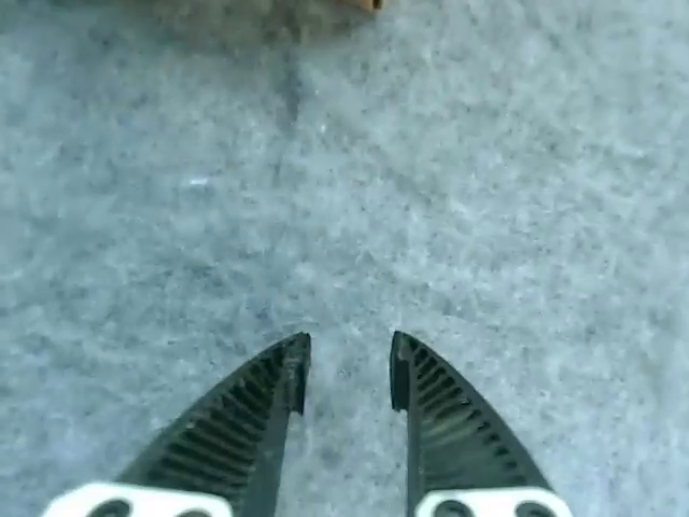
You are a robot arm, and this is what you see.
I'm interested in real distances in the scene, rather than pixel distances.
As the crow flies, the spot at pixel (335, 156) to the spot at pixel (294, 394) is 2.6 in.
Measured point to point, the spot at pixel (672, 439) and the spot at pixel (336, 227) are 4.5 in apart.
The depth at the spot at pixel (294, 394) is 4.2 in.
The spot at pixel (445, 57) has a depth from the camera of 5.7 in.
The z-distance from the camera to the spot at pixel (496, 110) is 5.7 in.
